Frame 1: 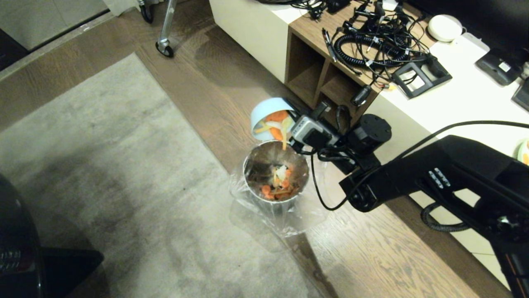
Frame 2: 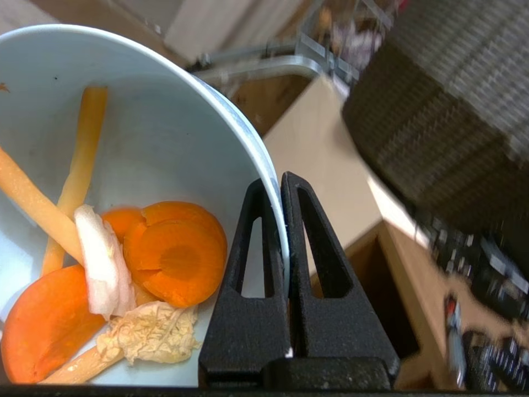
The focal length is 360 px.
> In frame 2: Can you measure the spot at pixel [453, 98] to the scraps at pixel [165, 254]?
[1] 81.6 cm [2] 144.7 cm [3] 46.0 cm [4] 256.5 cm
3
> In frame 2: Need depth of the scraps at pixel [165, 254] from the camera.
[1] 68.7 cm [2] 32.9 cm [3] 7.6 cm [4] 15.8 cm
4
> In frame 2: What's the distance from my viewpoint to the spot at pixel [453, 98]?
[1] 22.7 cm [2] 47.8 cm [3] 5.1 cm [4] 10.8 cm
2
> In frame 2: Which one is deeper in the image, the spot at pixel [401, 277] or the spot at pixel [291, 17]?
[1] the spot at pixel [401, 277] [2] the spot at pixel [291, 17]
2
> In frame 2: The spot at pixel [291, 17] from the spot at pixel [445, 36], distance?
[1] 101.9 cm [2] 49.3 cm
1
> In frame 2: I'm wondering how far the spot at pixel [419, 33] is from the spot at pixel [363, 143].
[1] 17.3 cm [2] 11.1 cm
1
